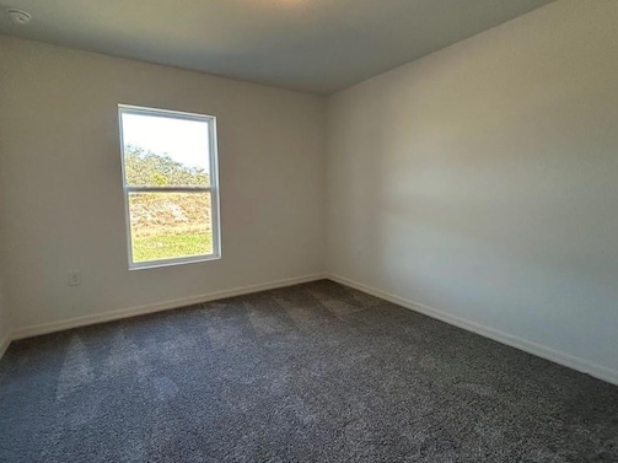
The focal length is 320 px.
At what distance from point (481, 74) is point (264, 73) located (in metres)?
2.04

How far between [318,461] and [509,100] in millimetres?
2688

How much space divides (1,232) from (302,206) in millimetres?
2910

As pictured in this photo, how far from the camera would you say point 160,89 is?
313 centimetres

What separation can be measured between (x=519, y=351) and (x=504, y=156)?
1.49 metres

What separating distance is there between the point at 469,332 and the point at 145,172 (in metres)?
3.34

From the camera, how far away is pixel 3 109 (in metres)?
2.54

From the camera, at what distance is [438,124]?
2962mm

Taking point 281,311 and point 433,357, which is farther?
point 281,311

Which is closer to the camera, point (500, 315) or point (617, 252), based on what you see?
point (617, 252)

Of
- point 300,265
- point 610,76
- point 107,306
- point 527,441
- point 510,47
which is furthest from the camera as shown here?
point 300,265

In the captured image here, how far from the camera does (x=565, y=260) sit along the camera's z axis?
7.32ft

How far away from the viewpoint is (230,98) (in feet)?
11.6

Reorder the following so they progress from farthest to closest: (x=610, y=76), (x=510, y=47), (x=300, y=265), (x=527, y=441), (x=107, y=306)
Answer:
(x=300, y=265) > (x=107, y=306) > (x=510, y=47) > (x=610, y=76) > (x=527, y=441)

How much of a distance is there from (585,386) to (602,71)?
6.35ft

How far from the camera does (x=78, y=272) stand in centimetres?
291

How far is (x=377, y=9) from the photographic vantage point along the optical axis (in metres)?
2.20

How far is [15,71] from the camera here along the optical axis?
2.55 meters

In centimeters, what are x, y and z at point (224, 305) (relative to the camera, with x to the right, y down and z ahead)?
(-91, 79, 348)

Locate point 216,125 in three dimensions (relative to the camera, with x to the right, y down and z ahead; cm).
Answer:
(-100, -115, 350)

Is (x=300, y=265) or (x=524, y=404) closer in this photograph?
(x=524, y=404)

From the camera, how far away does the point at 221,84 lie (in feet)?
11.4

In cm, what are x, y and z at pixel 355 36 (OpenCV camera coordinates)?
(38, -158, 258)
